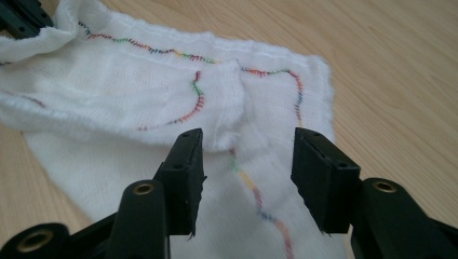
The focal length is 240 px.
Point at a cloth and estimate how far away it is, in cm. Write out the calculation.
Position in the image: (162, 97)
Edges: (17, 129), (333, 129)
Apparent span = 333 - 17 = 316 px
Actual span ≈ 21.5 cm
Depth = focal length * actual span / apparent span = 240 * 21.5 / 316 = 16.3 cm
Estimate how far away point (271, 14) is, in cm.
23.5
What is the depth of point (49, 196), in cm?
13.3
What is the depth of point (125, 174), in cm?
14.3
